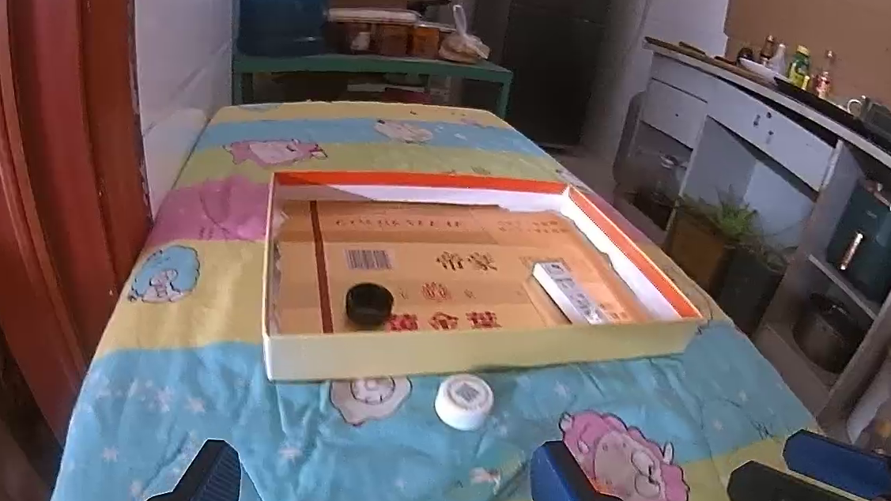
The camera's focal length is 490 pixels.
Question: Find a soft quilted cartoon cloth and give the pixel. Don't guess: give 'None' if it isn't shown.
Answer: (148, 435)

